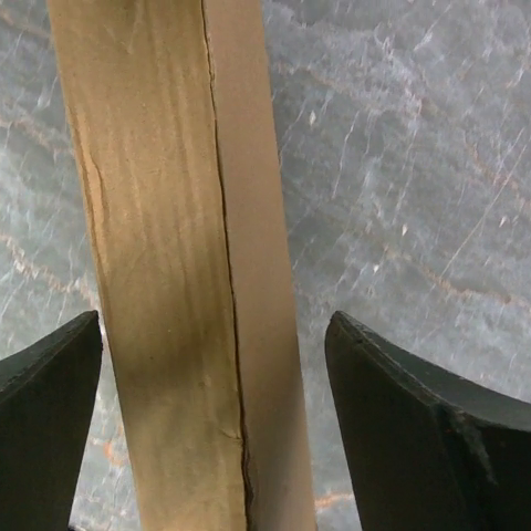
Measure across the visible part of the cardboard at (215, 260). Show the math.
True size: about 5.4 cm
Edge pixels: (97, 274), (286, 252)
Size in pixels = sqrt((286 - 97)^2 + (274 - 252)^2) = 190 px
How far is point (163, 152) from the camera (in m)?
0.119
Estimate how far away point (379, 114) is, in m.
0.230
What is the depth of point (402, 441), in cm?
8.9
